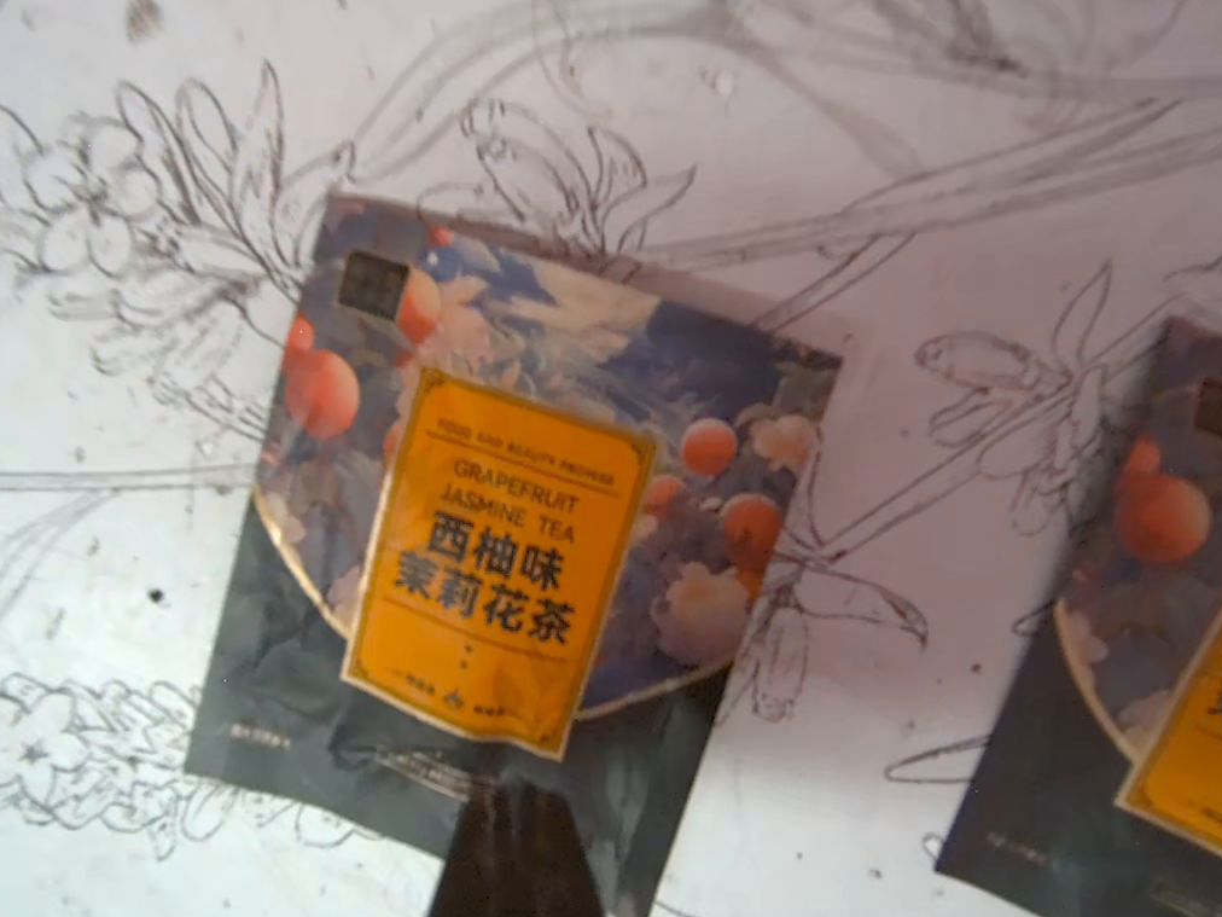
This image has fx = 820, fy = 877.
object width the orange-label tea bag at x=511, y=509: 3.8 centimetres
